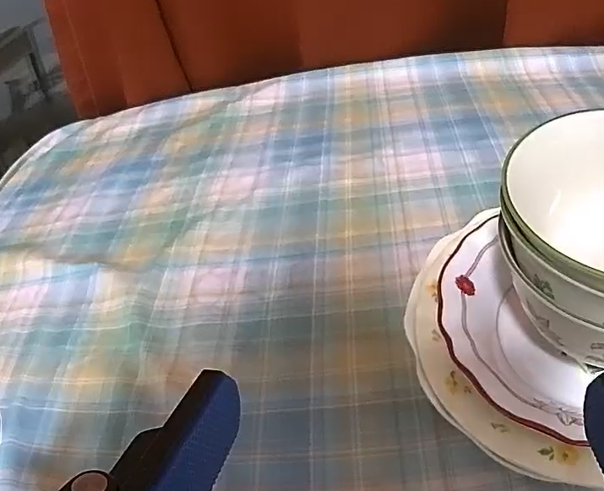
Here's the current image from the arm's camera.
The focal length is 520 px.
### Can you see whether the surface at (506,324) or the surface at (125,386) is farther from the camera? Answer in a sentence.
That's the surface at (125,386).

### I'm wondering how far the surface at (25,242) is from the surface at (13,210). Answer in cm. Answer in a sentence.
My estimate is 9.4 centimetres.

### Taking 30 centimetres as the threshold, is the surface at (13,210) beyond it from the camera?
yep

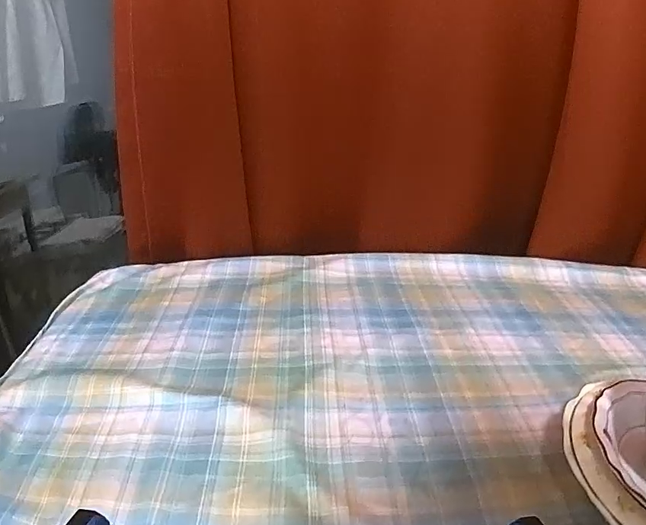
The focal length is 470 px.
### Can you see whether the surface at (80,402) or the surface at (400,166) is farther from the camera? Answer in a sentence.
That's the surface at (400,166).

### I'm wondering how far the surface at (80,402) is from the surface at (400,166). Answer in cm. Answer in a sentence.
My estimate is 50.1 centimetres.

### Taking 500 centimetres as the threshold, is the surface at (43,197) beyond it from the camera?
nope

